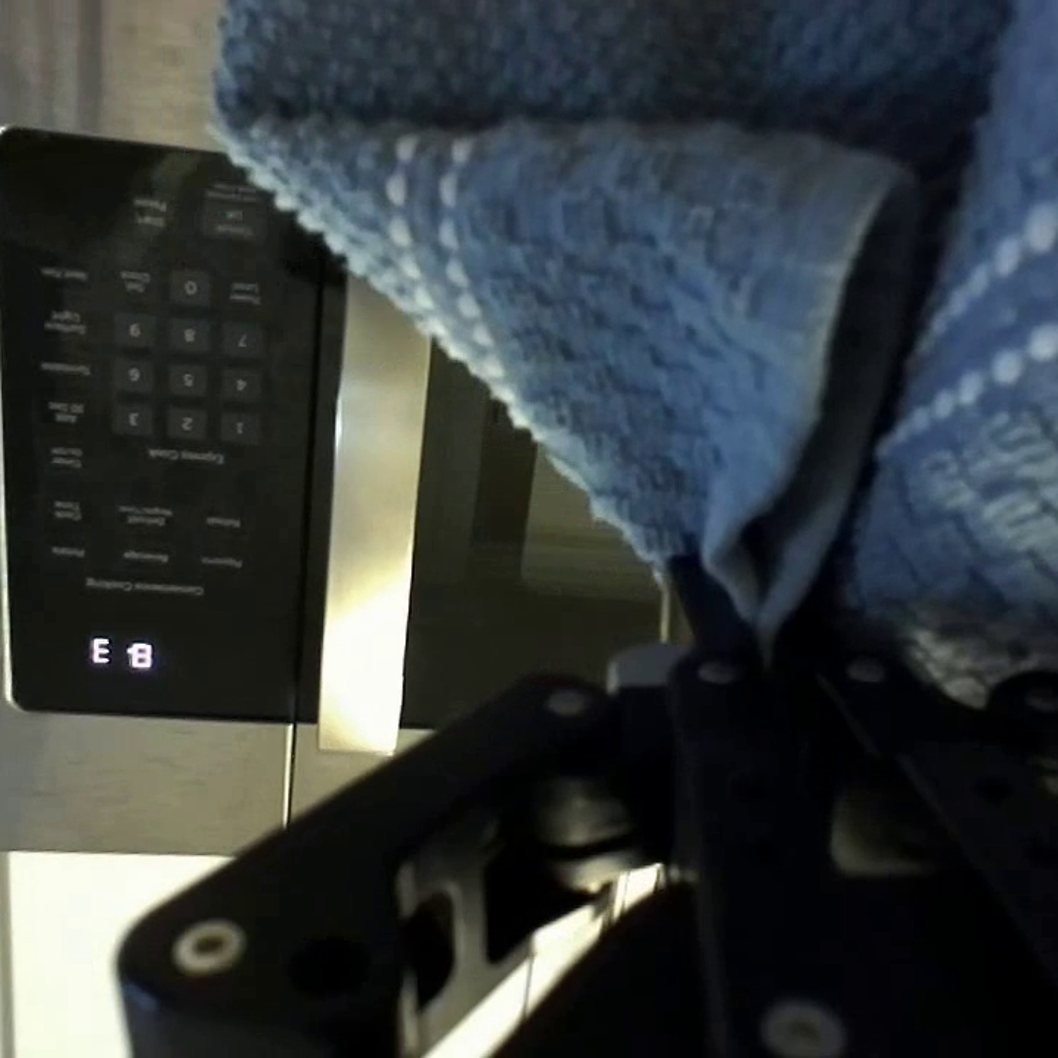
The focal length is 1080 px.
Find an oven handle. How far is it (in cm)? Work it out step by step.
Pixel: (384, 343)
Opposite edges: (330, 513), (415, 520)
Size in the image = sqrt((415 - 330)^2 + (520 - 513)^2) = 85 px
Actual size ≈ 3.8 cm
Distance from the camera = focal length * actual size / size in the image = 1080 * 3.8 / 85 = 48.3 cm
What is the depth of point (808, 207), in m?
0.118
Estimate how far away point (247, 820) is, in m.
0.544
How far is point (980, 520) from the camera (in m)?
0.131
